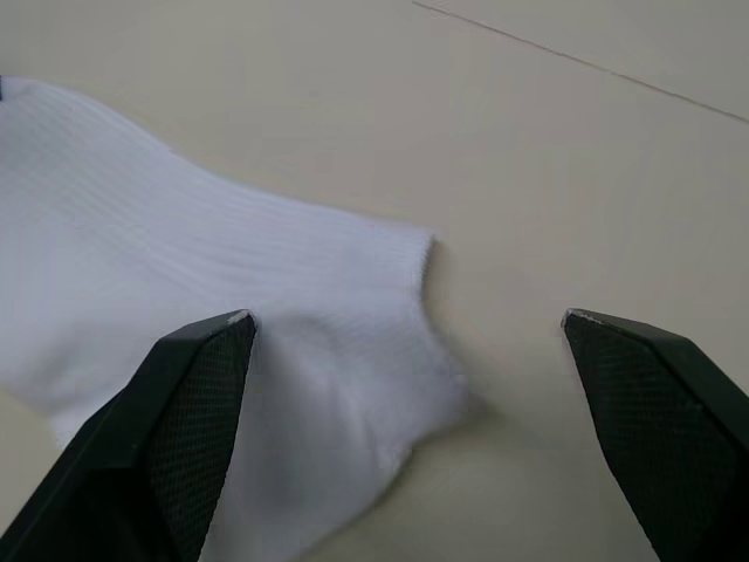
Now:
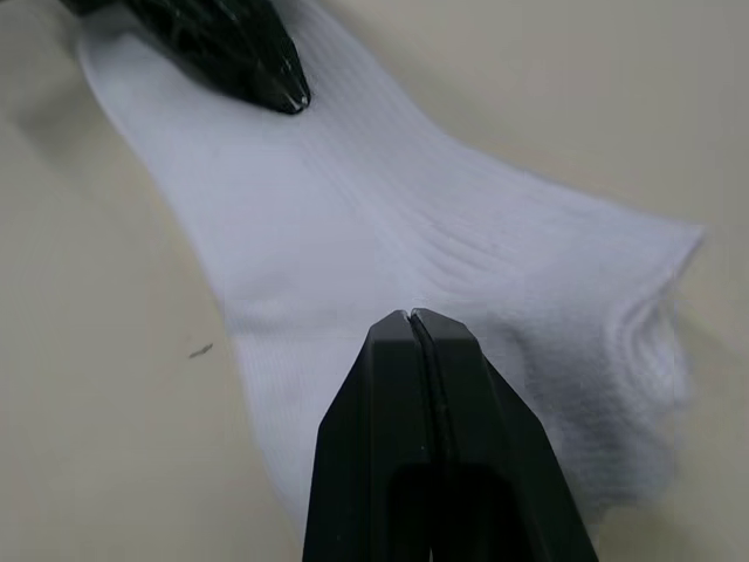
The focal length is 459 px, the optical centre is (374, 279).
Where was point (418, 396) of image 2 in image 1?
on the gripper
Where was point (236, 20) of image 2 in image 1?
out of view
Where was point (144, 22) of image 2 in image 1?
out of view
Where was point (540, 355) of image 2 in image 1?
moved
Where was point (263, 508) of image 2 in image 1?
out of view
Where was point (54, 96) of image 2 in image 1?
out of view
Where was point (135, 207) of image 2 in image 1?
out of view
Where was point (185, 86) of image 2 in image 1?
out of view
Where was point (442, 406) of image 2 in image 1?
on the gripper
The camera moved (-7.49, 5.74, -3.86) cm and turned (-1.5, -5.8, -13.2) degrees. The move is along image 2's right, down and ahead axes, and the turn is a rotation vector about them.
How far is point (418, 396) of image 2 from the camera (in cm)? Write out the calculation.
In image 1: it moves with the camera, so can't triangulate
Depth ≈ 6.4 cm
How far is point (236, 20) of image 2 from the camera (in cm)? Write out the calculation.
In image 1: out of view, so can't triangulate
Depth ≈ 13.5 cm
